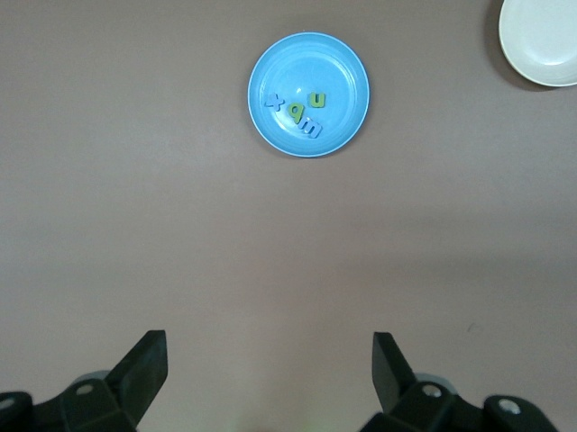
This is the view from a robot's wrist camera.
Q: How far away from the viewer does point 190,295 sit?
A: 65.8 centimeters
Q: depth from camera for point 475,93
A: 57.9 centimeters
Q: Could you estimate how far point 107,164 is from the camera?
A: 63.3 centimeters
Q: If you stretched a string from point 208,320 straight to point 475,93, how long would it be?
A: 62.2 centimeters
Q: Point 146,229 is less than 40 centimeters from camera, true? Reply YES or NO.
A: NO
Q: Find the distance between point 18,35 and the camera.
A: 61.0 centimeters
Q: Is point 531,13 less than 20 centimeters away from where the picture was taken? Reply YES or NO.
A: NO
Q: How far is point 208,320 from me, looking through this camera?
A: 66.3 centimeters
